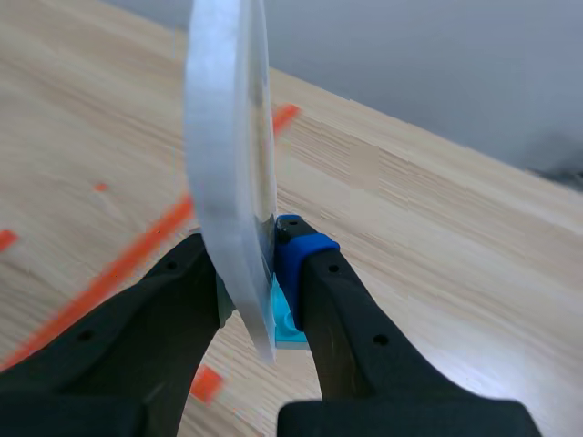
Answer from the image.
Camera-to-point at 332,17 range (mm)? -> 955 mm
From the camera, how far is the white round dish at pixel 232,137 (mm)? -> 59 mm
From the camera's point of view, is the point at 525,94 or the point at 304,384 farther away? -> the point at 525,94
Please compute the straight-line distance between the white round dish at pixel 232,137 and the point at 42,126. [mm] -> 430 mm
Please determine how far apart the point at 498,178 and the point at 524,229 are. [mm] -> 73 mm
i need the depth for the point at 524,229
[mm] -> 368 mm
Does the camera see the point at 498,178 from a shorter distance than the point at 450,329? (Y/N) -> N
